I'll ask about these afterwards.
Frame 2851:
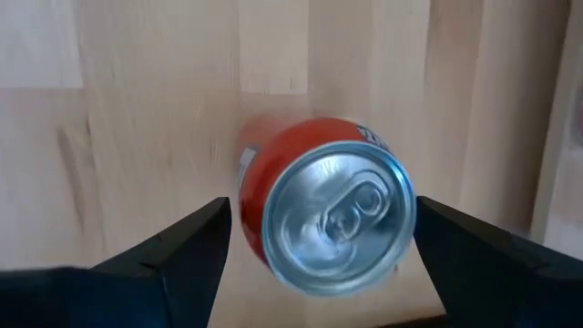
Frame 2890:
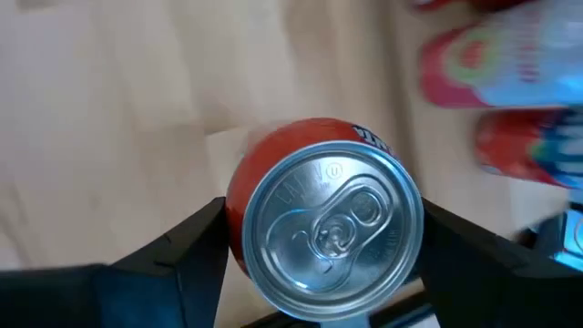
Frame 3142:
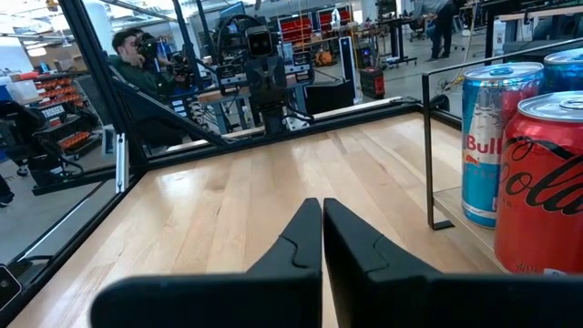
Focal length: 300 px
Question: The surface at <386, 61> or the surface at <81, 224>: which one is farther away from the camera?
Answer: The surface at <386, 61> is more distant.

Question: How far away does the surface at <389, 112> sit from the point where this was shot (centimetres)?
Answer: Approximately 74.1 cm.

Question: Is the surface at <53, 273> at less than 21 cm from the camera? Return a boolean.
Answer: False

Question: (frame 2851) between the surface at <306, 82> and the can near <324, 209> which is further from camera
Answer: The surface at <306, 82>, it's more distant.

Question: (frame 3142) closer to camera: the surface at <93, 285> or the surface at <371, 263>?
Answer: That would be the surface at <371, 263>.

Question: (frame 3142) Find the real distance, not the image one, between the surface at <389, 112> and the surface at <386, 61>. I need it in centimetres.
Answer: Straight line: 463.3 cm.

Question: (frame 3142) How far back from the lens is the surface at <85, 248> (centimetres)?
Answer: Close to 45.7 cm.

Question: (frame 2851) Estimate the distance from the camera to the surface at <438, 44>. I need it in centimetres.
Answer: The surface at <438, 44> sits about 21.4 cm away.

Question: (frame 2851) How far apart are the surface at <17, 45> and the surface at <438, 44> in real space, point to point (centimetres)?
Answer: 26.4 cm or so.

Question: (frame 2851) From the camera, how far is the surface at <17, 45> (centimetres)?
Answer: The depth is 16.0 cm.

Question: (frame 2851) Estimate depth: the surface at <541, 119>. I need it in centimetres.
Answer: Close to 24.7 cm.

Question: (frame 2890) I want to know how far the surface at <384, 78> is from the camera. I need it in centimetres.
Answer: The camera is 28.4 cm from the surface at <384, 78>.

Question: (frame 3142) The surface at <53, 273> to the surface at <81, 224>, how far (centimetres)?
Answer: Straight line: 13.0 cm.

